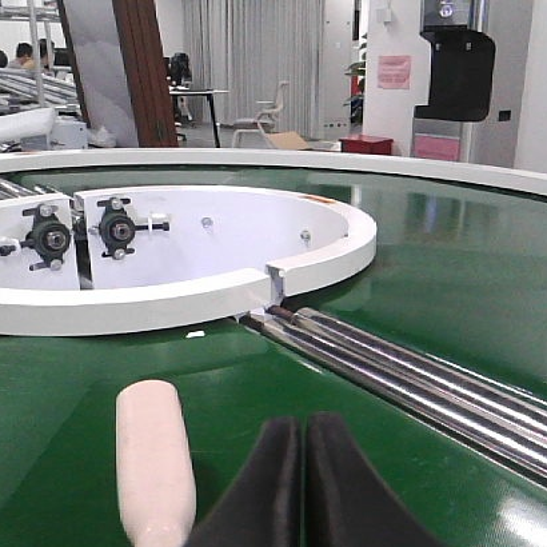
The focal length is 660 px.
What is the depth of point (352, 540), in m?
0.077
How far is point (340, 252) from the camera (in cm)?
77.6
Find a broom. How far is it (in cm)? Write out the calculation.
Location: (154, 468)
Opposite edges: (116, 485), (194, 478)
Span in pixels = √((194 − 116)² + (485 − 478)²) = 78 px
Physical span ≈ 4.0 cm
Depth = focal length × physical span / span in pixels = 660 × 4.0 / 78 = 33.8 cm
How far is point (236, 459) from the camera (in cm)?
44.4
